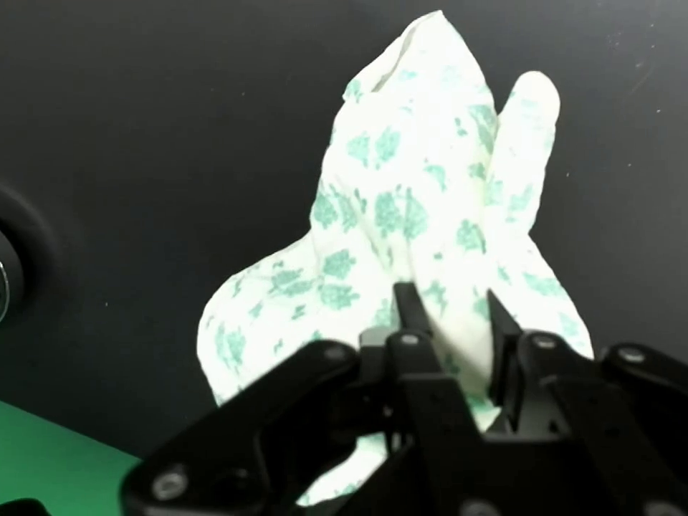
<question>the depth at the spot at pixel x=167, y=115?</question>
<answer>approx. 320 millimeters</answer>
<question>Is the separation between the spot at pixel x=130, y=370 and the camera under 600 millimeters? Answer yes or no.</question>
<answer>yes</answer>
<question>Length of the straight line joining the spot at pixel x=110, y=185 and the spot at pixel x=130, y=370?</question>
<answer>approx. 142 millimeters</answer>
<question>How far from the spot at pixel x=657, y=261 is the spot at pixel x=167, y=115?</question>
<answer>approx. 315 millimeters</answer>
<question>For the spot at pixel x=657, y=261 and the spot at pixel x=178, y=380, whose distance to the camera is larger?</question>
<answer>the spot at pixel x=178, y=380</answer>
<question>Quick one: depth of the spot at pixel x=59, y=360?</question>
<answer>approx. 400 millimeters</answer>
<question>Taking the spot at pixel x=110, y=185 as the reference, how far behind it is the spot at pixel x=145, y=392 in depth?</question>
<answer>approx. 60 millimeters</answer>
